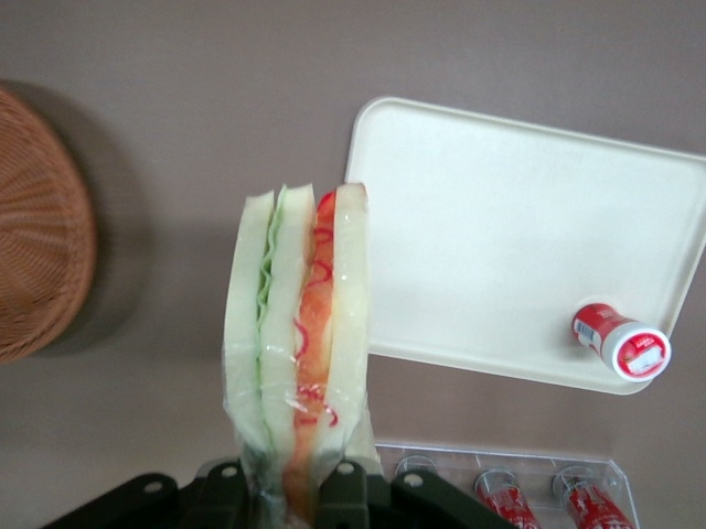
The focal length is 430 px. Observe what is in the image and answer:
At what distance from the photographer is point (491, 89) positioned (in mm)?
416

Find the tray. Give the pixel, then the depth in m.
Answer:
(496, 233), 0.445 m

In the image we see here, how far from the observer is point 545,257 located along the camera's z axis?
450 millimetres

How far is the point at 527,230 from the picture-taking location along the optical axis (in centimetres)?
44.4

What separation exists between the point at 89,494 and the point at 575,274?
2.098ft

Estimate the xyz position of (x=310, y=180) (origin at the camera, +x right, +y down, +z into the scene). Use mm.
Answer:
(-47, -93, 441)

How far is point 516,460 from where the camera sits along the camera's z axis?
0.512m

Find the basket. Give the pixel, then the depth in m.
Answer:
(40, 233), 0.440 m

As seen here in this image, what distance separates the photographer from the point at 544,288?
1.504 ft

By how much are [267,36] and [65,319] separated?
1.113 feet

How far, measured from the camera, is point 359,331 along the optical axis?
0.400ft

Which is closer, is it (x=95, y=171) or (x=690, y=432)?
(x=95, y=171)

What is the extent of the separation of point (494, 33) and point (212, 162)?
11.96 inches

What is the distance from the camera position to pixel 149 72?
418 millimetres

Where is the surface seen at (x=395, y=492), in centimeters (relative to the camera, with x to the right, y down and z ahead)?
(1.0, 5.7, 10.8)

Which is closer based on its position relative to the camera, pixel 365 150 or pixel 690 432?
pixel 365 150

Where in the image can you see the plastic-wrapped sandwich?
[295, 343]

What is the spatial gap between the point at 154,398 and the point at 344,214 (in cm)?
46.7

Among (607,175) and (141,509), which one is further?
(607,175)

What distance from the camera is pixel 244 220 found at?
0.143m
